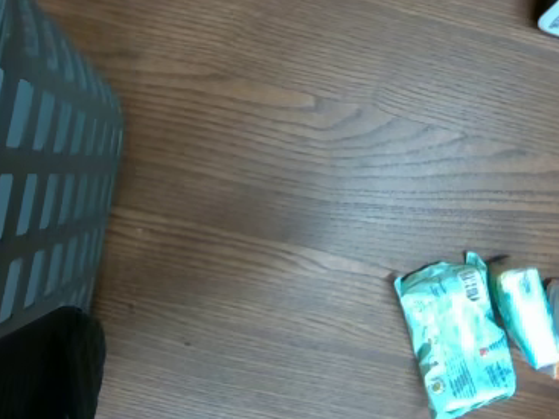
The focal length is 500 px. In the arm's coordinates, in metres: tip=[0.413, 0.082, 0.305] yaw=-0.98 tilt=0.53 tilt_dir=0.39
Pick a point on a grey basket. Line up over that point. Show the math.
Grey basket: pixel (3, 247)
Spot straight below the gripper: (287, 227)
Error right in the image ≈ -0.113 m
Error up in the image ≈ 0.005 m (as if seen from straight overhead; perspective puts the point's pixel below the landing spot)
Image right, in the arm's axes = (cos(yaw), sin(yaw)) = (cos(-0.98), sin(-0.98)) = (0.557, -0.830)
Image up, in the arm's axes = (-sin(yaw), cos(yaw)) = (0.830, 0.557)
Move = error right · image right + error up · image up = -0.113 · (0.557, -0.830) + 0.005 · (0.830, 0.557) = (-0.059, 0.097) m
Goal = tip + move = (0.413, 0.082) + (-0.059, 0.097) = (0.354, 0.179) m
Distance to move = √((-0.059)² + 0.097²) = 0.114 m
Lined up before the move (within 0.02 m)? 0.114 ≥ 0.02, so no
